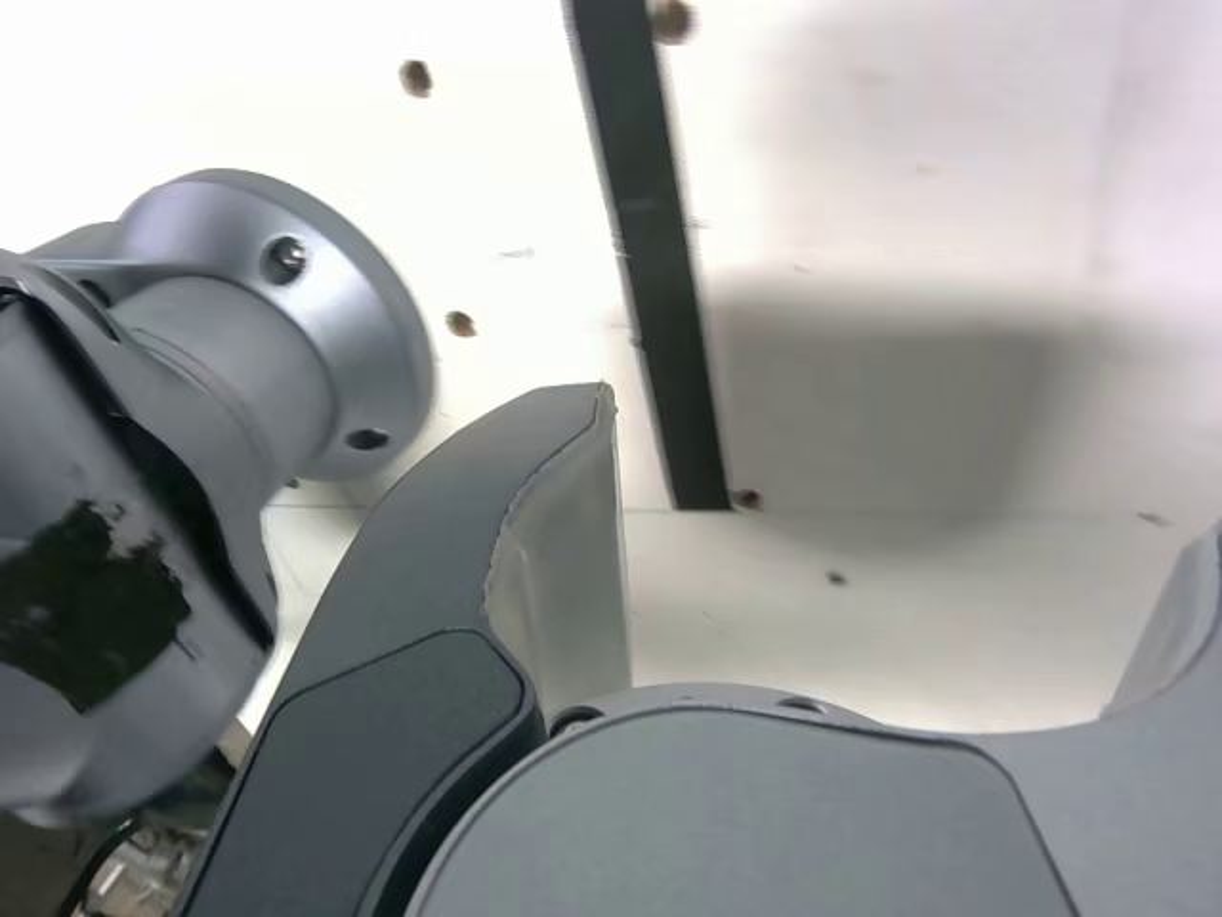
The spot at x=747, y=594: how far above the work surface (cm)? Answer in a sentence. Its height is 0.0 cm.
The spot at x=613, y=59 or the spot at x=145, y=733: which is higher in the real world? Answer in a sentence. The spot at x=145, y=733 is higher.
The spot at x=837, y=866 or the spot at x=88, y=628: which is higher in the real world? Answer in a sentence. The spot at x=837, y=866 is higher.
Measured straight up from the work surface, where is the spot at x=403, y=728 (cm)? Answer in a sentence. It's 15.0 cm up.
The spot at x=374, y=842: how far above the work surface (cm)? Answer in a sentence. Its height is 16.0 cm.
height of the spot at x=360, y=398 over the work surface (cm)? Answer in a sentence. It's 1.8 cm up.
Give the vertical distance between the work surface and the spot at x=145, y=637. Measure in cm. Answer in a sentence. It's 10.5 cm up.
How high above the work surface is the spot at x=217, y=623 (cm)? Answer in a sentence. Its height is 9.1 cm.
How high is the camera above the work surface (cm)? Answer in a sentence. The camera is at 18.2 cm.
